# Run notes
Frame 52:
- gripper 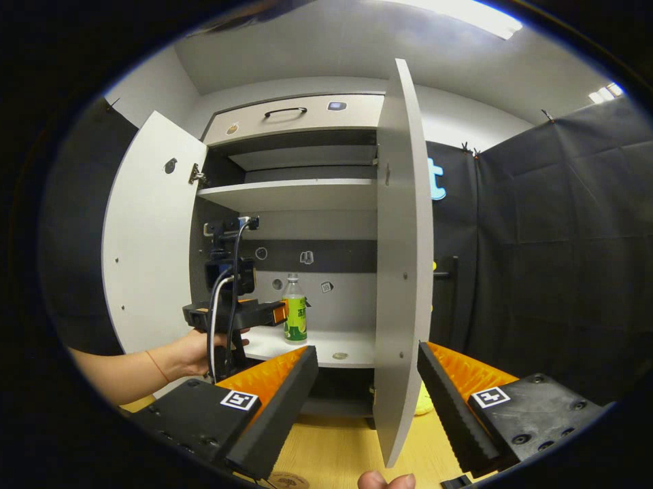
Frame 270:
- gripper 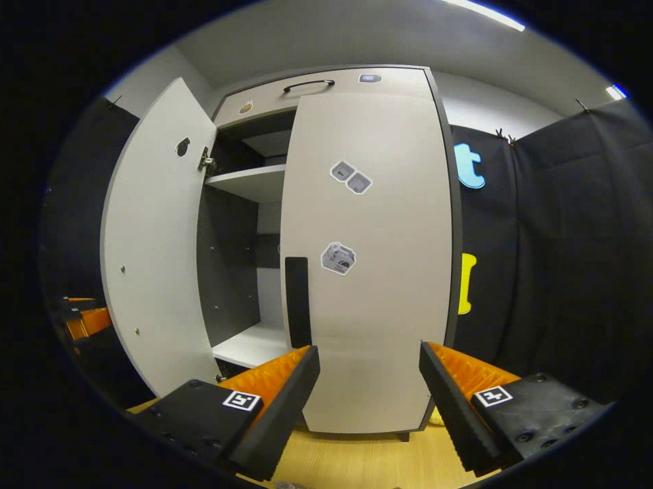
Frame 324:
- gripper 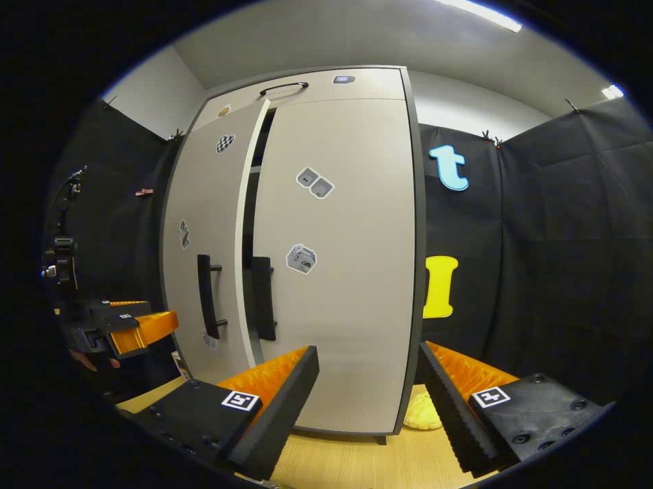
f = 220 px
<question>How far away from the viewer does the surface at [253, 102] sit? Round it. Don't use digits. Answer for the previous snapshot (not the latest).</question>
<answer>Thirty-nine centimetres.</answer>
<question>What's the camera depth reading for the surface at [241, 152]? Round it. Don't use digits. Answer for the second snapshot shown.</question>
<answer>Fifty-four centimetres.</answer>
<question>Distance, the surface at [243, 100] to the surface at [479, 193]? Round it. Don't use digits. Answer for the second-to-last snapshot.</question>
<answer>One hundred one centimetres.</answer>
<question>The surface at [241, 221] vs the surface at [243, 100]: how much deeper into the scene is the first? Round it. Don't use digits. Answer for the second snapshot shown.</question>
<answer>Twenty centimetres.</answer>
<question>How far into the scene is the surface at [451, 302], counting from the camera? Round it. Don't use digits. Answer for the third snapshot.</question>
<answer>Eighty-four centimetres.</answer>
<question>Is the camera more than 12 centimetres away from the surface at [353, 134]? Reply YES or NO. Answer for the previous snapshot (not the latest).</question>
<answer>YES.</answer>
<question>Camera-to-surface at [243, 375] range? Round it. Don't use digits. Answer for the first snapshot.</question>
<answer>Nine centimetres.</answer>
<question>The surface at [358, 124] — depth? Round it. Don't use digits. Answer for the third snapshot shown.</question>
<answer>Thirty centimetres.</answer>
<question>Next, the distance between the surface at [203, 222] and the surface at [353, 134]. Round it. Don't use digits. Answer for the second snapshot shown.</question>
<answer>Thirty-seven centimetres.</answer>
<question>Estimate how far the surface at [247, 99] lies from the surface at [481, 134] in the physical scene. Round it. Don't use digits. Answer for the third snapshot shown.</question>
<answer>One hundred twenty-five centimetres.</answer>
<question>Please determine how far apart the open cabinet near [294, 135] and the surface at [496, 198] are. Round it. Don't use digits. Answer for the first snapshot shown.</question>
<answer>One hundred one centimetres.</answer>
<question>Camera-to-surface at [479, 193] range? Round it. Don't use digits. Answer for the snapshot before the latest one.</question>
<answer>Eighty centimetres.</answer>
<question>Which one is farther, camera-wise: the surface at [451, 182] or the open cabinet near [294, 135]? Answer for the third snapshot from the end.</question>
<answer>The surface at [451, 182].</answer>
